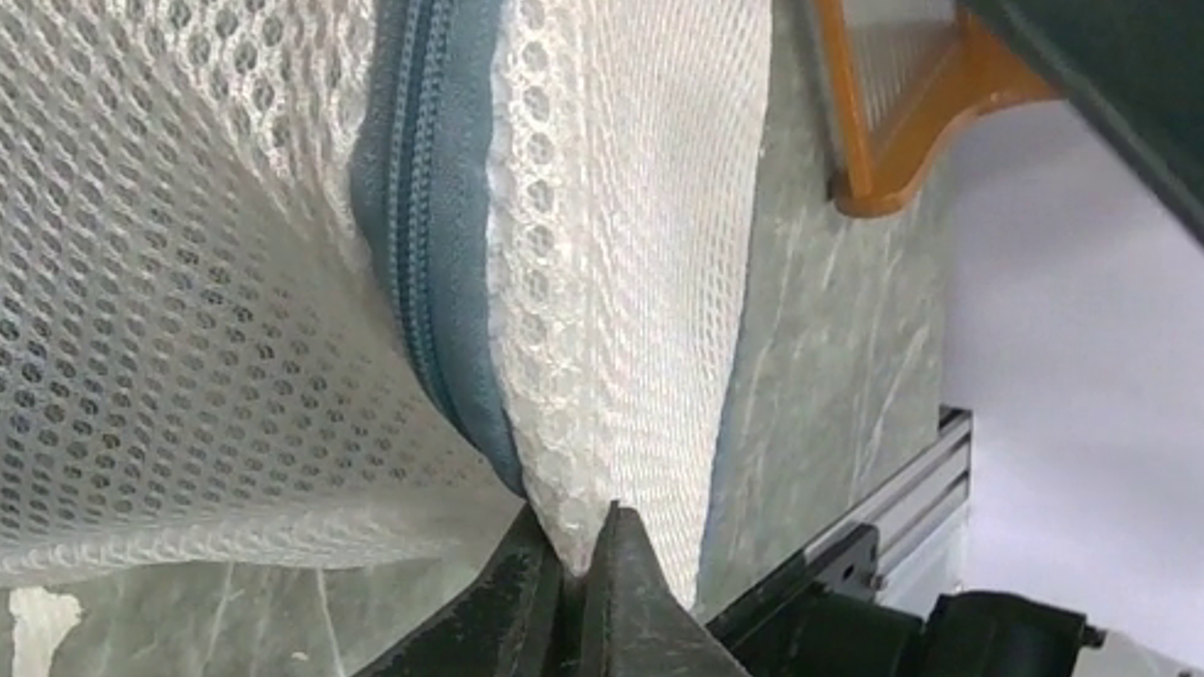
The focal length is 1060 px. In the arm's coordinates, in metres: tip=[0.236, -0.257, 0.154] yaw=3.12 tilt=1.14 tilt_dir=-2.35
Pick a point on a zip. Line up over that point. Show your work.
Zip: pixel (445, 168)
Spot straight below the gripper: (48, 404)
Offset right in the image ≈ -0.034 m, ignoring height (the point only appears right of the landing spot because of the viewpoint)
Offset up in the image ≈ 0.046 m
Image right, in the arm's axes = (cos(yaw), sin(yaw)) = (cos(3.12), sin(3.12)) = (-1.000, 0.022)
Image up, in the arm's axes = (-sin(yaw), cos(yaw)) = (-0.022, -1.000)
Move = offset right · image right + offset up · image up = -0.034 · (-1.000, 0.022) + 0.046 · (-0.022, -1.000) = (0.033, -0.047) m
Goal = tip + move = (0.236, -0.257) + (0.033, -0.047) = (0.269, -0.304) m
Distance to move = √(0.033² + (-0.047)²) = 0.057 m
Lined up before the move (within 0.02 m)? 0.057 ≥ 0.02, so no
